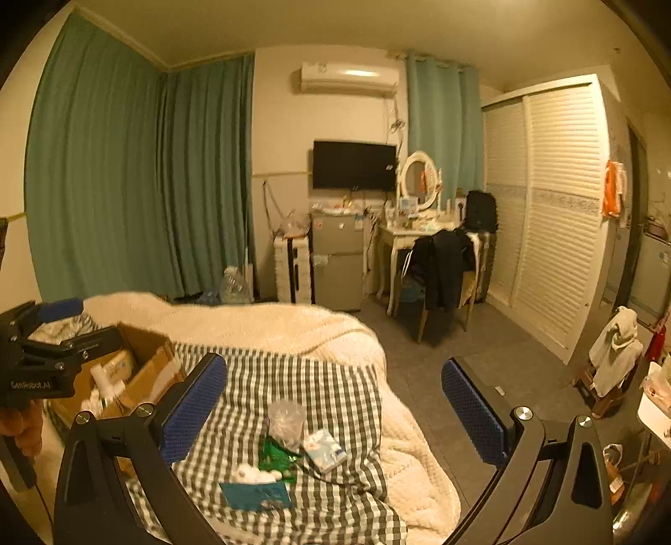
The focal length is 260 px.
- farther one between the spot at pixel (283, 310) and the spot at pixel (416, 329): The spot at pixel (416, 329).
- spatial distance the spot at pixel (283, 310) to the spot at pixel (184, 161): 2121 mm.
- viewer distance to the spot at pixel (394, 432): 413 mm.
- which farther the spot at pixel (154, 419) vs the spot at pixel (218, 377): The spot at pixel (218, 377).
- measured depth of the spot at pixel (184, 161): 1962 mm.
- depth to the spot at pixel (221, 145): 1944 mm.
